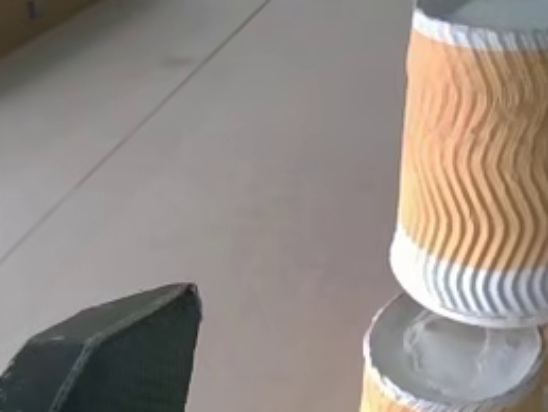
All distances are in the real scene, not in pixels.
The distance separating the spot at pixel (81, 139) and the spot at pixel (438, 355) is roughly 335 mm.
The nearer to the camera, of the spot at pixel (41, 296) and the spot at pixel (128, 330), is the spot at pixel (128, 330).
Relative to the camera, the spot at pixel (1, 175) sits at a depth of 503 mm.
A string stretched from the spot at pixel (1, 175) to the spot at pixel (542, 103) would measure 364 mm.
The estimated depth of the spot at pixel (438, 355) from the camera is 245 mm.
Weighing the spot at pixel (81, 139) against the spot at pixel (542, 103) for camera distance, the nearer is the spot at pixel (542, 103).
